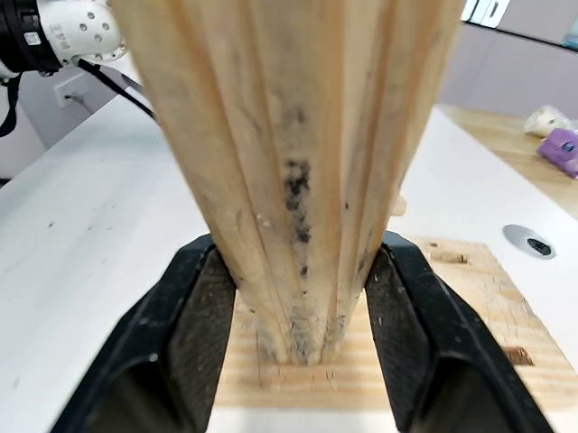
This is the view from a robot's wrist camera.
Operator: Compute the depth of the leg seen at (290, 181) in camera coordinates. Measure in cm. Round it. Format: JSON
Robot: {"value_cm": 5}
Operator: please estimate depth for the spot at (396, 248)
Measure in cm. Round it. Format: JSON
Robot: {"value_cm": 7}
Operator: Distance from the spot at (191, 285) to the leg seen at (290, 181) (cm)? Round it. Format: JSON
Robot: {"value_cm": 3}
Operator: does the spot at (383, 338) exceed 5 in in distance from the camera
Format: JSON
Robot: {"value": false}
